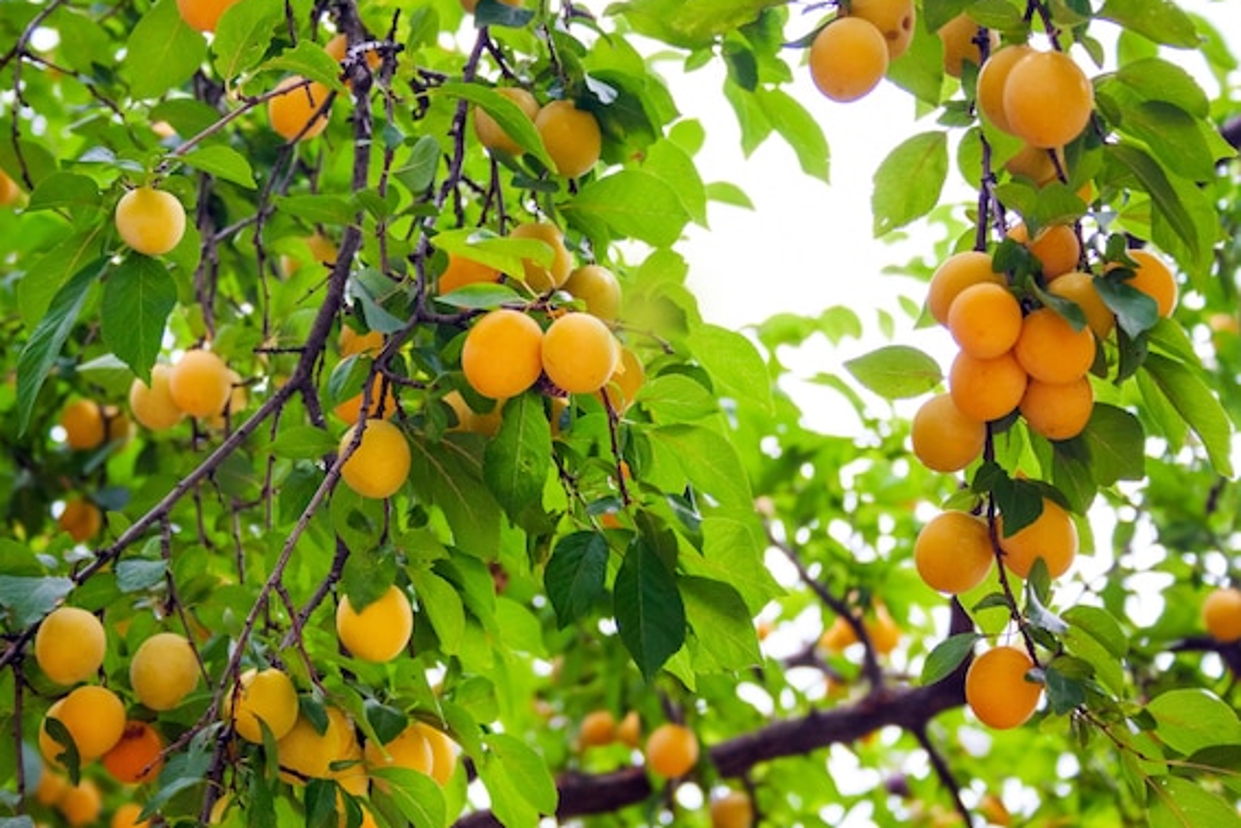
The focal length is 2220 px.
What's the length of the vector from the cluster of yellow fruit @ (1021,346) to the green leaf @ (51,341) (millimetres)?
~327 millimetres

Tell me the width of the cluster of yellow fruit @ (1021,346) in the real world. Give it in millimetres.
~70 millimetres

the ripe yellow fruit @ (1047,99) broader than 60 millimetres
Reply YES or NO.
NO

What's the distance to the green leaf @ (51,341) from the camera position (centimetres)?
~76.1 centimetres

